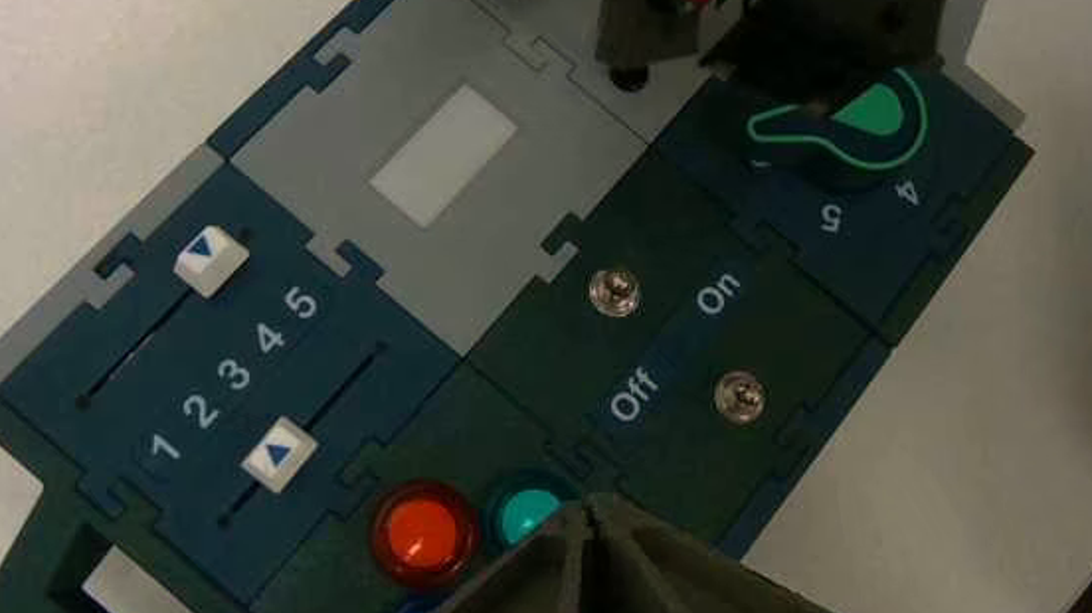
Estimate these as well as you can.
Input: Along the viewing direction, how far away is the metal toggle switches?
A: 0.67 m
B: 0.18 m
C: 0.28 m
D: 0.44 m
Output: C
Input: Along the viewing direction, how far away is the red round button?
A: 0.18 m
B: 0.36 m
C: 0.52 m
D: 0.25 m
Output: D
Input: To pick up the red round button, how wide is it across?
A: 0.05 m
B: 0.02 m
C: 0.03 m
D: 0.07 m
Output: C
